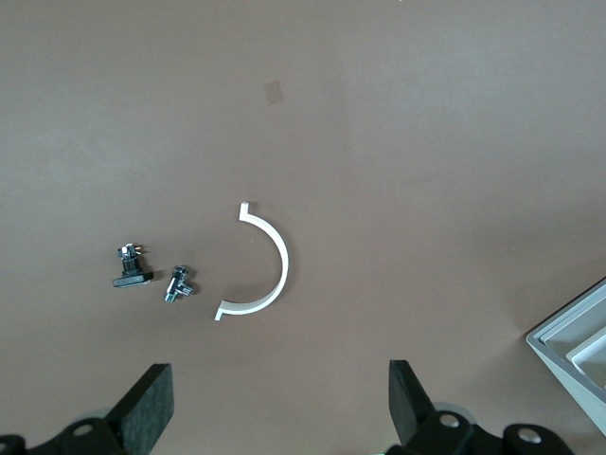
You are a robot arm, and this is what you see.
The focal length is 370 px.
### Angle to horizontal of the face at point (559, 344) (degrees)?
approx. 85 degrees

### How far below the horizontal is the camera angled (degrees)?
approx. 79 degrees

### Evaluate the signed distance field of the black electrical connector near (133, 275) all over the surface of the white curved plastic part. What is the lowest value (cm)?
approx. 11.2cm

